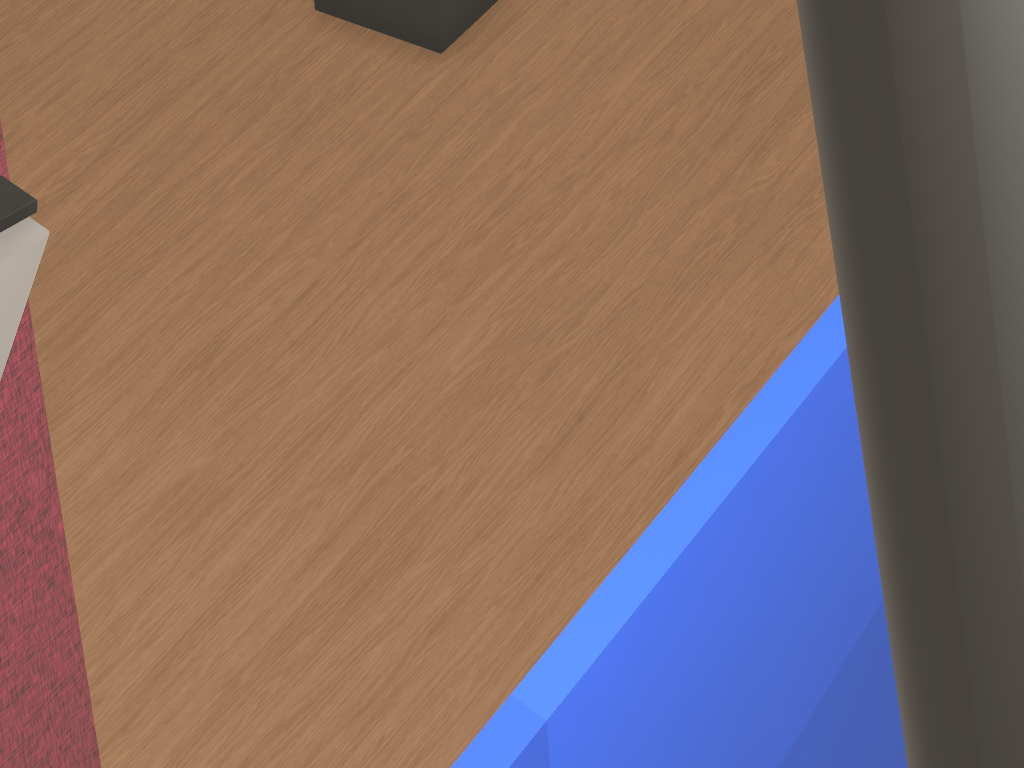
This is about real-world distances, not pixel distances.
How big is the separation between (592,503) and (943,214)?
6.862 feet

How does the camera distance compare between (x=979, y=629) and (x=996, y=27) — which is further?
(x=979, y=629)

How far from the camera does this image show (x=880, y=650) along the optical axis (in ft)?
5.359

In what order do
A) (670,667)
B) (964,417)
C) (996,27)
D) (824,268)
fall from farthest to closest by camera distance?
(824,268)
(670,667)
(964,417)
(996,27)

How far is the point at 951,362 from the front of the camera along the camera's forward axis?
2.551ft

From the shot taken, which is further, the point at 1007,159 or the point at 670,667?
the point at 670,667

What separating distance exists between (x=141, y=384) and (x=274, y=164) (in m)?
0.362

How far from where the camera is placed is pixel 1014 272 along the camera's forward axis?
0.758 meters

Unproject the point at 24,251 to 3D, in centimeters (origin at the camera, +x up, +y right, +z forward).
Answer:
(4.3, -15.9, 100.3)

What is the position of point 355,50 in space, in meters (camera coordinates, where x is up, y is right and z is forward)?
(0.366, -0.172, 3.376)

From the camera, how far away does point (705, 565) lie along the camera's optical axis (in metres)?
1.343

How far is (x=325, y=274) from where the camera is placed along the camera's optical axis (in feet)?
10.132

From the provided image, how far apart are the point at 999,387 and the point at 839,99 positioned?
89 millimetres

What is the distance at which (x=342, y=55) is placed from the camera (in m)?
3.370

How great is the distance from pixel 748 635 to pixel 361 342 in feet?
5.277

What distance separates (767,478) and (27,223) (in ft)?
1.527

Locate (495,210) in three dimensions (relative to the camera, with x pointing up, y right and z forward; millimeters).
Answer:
(178, -17, 3161)

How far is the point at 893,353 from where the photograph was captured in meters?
0.787

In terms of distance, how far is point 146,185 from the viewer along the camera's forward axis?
3.201 metres

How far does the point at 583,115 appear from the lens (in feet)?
10.765

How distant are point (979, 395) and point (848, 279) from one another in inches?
1.76

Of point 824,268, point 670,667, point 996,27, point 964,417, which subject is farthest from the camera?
point 824,268

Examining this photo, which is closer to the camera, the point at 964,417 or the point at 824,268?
the point at 964,417
